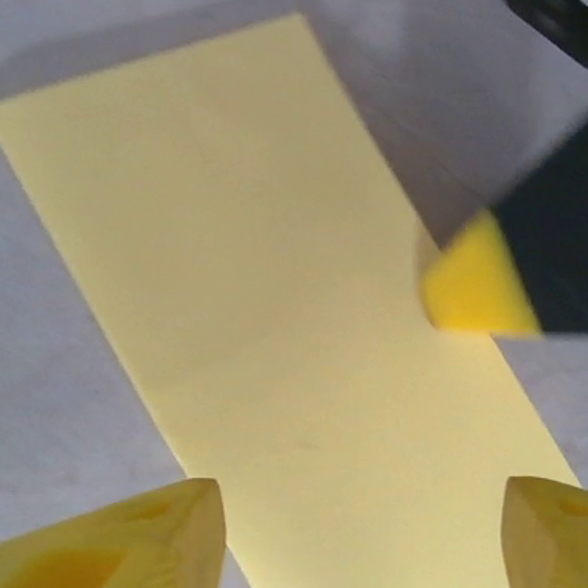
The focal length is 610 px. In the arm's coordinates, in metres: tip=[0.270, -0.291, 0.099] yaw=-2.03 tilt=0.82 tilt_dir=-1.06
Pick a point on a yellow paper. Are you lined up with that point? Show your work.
Yellow paper: pixel (236, 231)
Where the gripper would land, going straight down: (203, 465)
Gap right in the picture ≈ 0.007 m
Gap up in the picture ≈ 0.063 m
Picture right, in the arm's axes = (cos(yaw), sin(yaw)) = (cos(-2.03), sin(-2.03)) = (-0.443, -0.896)
Picture up, in the arm's axes = (-sin(yaw), cos(yaw)) = (0.896, -0.443)
Move = gap right · picture right + gap up · picture up = 0.007 · (-0.443, -0.896) + 0.063 · (0.896, -0.443) = (0.053, -0.034) m
New position = tip + move = (0.270, -0.291) + (0.053, -0.034) = (0.323, -0.325) m
Length of the move = √(0.053² + (-0.034)²) = 0.063 m
Lined up (within 0.02 m)? 0.063 ≥ 0.02, so no
